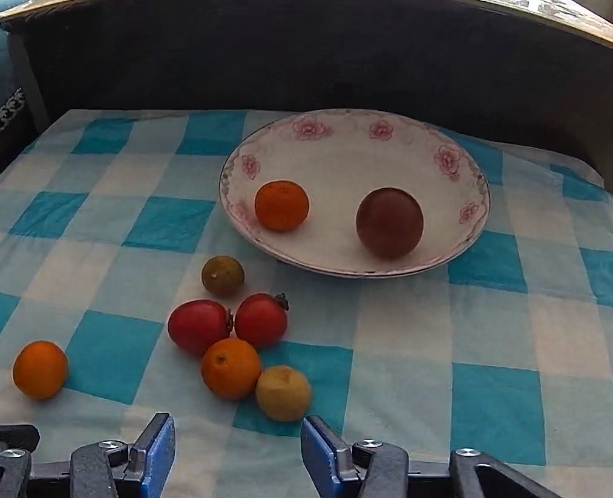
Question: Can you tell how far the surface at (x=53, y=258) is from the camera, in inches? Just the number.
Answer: 11.4

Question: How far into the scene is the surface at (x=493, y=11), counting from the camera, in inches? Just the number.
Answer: 11.4

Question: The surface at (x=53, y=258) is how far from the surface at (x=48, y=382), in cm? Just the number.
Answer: 11.7

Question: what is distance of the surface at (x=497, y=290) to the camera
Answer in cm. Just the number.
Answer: 26.9

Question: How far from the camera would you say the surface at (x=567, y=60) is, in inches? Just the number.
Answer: 12.0

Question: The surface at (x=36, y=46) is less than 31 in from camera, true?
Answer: Yep

